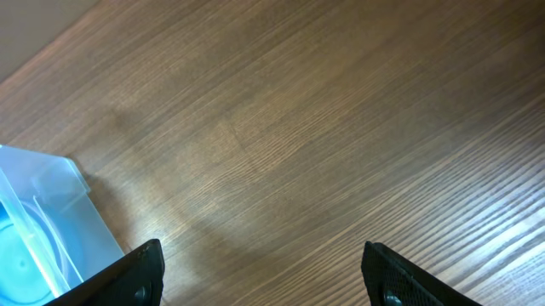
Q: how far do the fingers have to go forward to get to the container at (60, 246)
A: 0.157 meters
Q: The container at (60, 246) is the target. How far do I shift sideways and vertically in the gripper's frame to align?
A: left by 0.232 meters; down by 0.148 meters
